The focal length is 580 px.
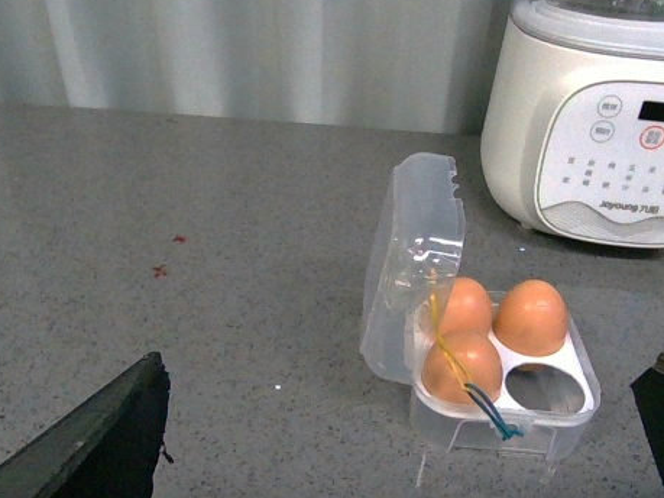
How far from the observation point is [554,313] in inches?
12.73

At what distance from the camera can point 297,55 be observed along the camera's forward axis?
68.0 cm

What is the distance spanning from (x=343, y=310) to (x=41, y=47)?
0.548 metres

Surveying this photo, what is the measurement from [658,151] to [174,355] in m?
0.370

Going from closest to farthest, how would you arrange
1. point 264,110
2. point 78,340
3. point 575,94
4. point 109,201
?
1. point 78,340
2. point 575,94
3. point 109,201
4. point 264,110

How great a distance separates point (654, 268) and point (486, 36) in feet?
1.065

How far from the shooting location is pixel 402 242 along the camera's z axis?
25.1cm

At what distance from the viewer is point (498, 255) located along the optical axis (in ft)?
1.582

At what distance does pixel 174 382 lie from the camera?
345 mm

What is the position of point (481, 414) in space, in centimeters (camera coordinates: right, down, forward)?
(7.6, 8.4, 29.0)

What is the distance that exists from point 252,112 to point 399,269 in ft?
1.681

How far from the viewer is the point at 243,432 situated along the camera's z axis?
1.030 ft

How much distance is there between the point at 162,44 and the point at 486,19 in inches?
14.83

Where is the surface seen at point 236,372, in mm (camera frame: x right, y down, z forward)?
(-58, 75, 353)

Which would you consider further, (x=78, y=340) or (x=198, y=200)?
(x=198, y=200)

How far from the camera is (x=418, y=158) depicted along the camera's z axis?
0.941ft

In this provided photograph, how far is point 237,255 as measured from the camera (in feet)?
1.528

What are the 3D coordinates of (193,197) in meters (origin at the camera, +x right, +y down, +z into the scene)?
(-0.131, -0.049, 0.552)

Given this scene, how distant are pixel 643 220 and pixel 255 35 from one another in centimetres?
46.3

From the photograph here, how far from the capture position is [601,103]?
406mm

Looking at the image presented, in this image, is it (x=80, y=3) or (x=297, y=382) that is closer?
(x=297, y=382)

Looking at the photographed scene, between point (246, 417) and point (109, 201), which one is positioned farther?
point (109, 201)

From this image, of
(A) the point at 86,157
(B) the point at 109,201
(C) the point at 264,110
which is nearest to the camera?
(B) the point at 109,201
